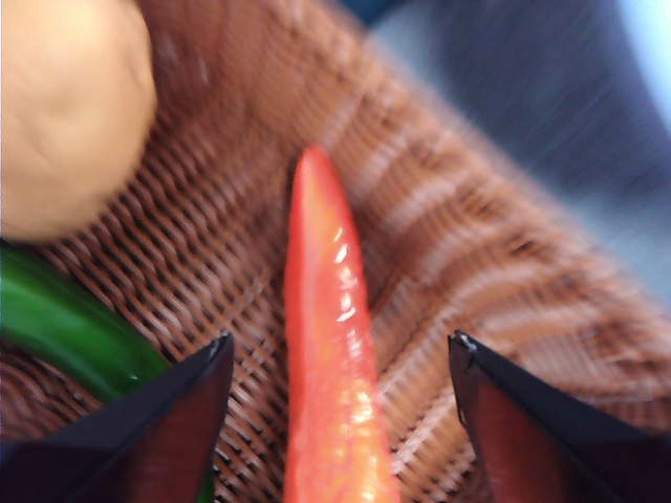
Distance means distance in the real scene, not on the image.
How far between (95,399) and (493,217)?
159mm

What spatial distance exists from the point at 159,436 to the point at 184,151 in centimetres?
15.6

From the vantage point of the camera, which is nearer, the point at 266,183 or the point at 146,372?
the point at 146,372

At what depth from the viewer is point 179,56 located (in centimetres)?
20.7

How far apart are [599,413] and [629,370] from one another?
0.368 ft

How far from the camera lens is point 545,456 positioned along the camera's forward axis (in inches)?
2.16

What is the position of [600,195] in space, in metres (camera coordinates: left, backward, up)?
(-0.121, -0.225, 0.027)

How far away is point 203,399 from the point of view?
0.088 metres

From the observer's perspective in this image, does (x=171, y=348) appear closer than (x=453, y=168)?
No

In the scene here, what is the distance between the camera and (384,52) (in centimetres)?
22.7

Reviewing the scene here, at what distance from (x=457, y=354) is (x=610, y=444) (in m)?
0.048

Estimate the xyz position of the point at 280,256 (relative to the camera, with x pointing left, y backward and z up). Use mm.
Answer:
(27, -200, -2)

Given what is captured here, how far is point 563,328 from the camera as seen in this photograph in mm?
174

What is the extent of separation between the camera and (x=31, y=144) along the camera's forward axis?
0.142 meters

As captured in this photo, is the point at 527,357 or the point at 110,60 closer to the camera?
the point at 110,60

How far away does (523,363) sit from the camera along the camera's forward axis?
0.204 m

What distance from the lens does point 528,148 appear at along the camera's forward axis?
22.5cm
